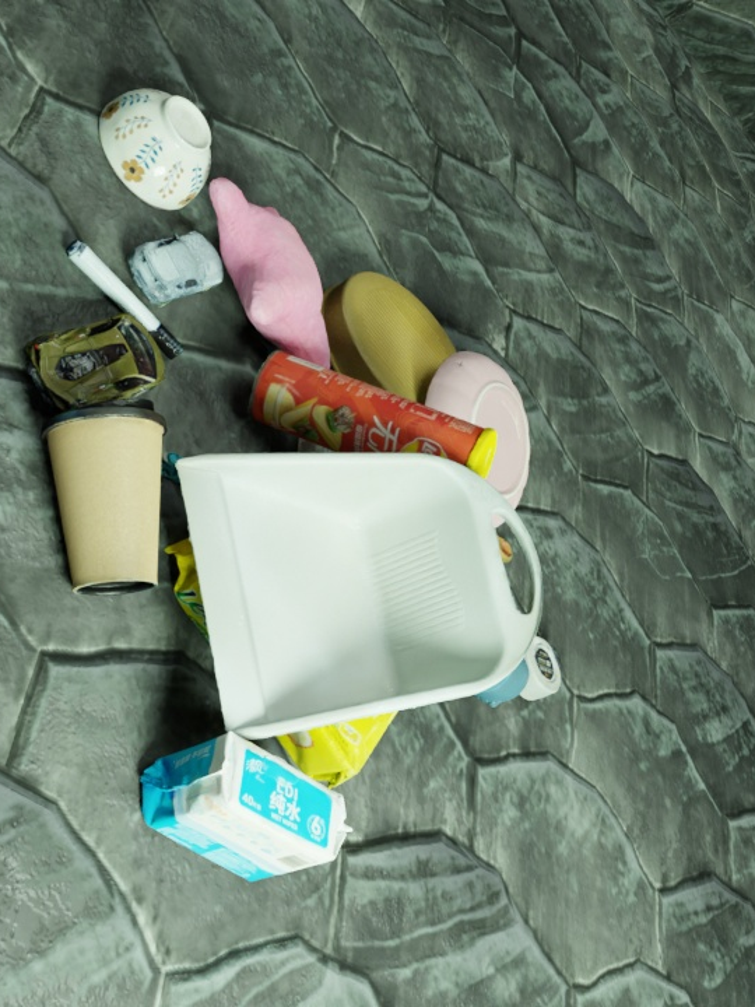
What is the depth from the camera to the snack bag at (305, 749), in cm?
105.9
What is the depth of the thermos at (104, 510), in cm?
94.4
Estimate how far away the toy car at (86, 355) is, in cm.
102.1
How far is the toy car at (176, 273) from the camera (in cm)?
114.8
